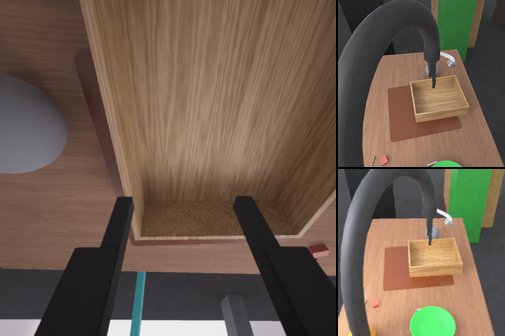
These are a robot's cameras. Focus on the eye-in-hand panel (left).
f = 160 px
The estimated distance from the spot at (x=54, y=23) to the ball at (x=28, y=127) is 3 inches.
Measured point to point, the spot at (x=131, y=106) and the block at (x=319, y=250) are 16 inches apart.
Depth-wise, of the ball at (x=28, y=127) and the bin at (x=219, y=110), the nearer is the ball.
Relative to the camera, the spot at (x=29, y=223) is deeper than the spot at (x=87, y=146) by 3 inches.
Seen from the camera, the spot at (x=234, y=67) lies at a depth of 5 inches.
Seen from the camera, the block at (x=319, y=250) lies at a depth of 12 inches.
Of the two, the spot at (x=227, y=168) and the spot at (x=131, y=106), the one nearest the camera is the spot at (x=131, y=106).
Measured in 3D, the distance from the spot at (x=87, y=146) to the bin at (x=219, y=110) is 6 inches.
